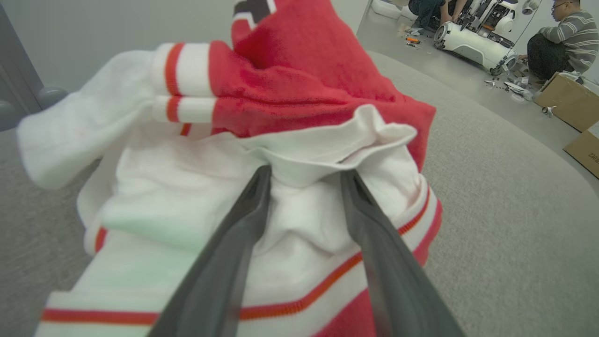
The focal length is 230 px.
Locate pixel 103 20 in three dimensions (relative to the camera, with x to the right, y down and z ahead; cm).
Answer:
(-31.5, -22.6, 34.8)

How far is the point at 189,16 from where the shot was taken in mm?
436

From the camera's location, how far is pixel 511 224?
8.04 inches

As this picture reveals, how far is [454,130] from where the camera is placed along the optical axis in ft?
1.03

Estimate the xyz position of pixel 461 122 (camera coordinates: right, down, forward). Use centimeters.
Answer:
(24.9, -5.8, 34.5)

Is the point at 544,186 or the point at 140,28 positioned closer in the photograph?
the point at 544,186

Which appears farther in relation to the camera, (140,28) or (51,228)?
(140,28)

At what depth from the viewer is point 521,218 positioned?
8.47 inches

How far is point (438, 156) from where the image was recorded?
251mm

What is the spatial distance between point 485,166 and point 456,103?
0.19 metres

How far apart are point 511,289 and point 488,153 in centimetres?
19.9

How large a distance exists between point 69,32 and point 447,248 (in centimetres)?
55.5

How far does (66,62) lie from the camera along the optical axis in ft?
1.14

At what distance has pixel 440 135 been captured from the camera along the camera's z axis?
0.29m

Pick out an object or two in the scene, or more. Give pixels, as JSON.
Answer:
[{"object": "person", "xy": [557, 42]}, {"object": "garment", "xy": [299, 93]}]

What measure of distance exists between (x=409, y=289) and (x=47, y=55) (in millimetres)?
531

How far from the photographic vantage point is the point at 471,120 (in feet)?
1.20

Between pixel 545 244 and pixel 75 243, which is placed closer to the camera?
pixel 75 243
